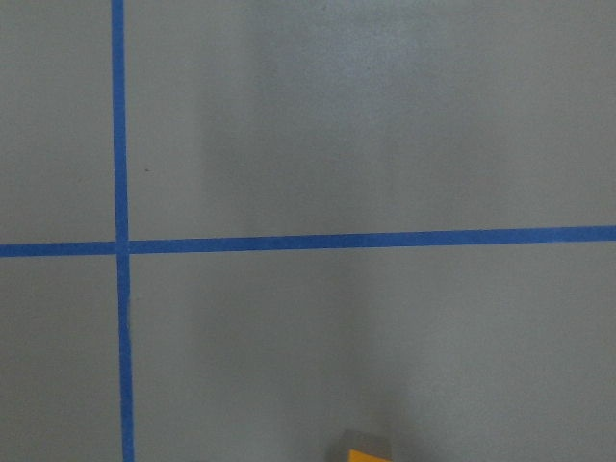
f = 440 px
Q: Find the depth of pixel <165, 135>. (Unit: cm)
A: 33.0cm
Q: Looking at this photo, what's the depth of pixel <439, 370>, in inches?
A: 12.1in
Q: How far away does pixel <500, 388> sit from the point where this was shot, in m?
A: 0.302m
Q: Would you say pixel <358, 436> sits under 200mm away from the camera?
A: no
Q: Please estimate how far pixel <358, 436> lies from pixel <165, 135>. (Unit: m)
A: 0.258m
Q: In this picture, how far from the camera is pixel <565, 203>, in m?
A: 0.297m
